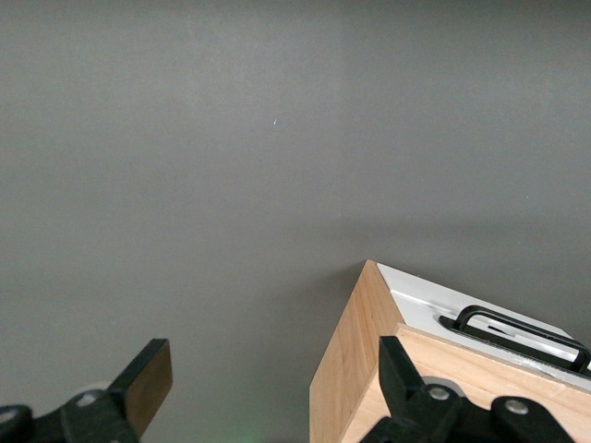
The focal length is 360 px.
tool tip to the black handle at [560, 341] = 43.1 centimeters
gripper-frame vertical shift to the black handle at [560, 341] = down by 10.1 centimeters
